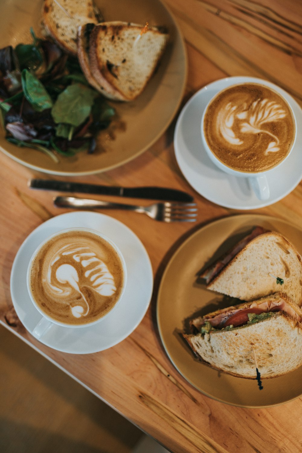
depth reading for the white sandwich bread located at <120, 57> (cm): 46.4
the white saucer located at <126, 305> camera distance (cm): 44.7
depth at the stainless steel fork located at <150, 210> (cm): 48.5
